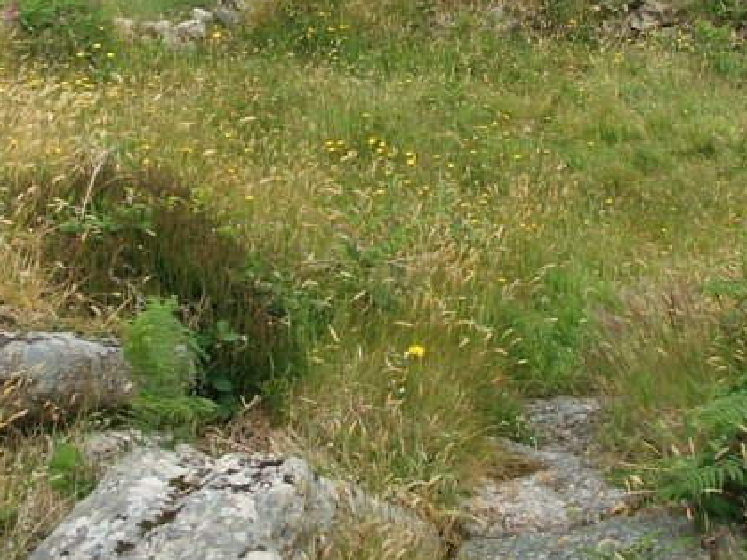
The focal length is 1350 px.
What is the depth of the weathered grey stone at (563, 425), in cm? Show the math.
Endpoints: (523, 415), (602, 415)
True span ≈ 33.9 cm
Span in the image = 602 - 523 = 79 px
Distance from the camera = focal length * true span / span in the image = 1350 * 33.9 / 79 = 579.3 cm
